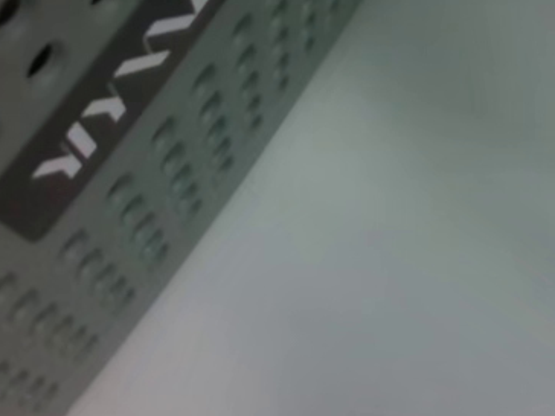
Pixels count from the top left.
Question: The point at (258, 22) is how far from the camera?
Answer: Approx. 6 inches.

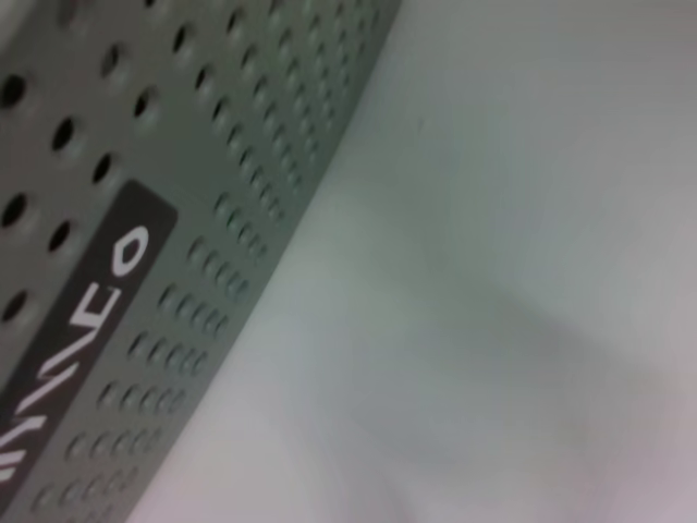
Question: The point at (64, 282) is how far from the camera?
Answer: Approx. 4 inches.

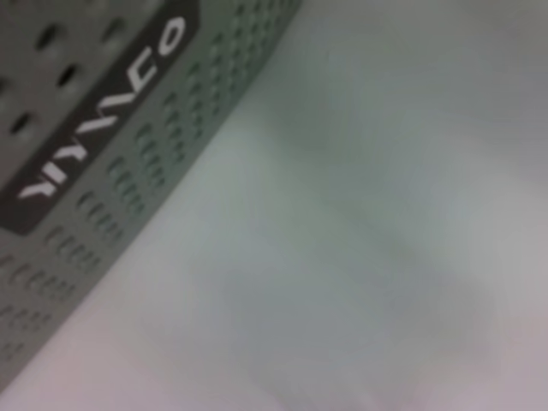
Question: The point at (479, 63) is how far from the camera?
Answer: Approx. 9 inches.

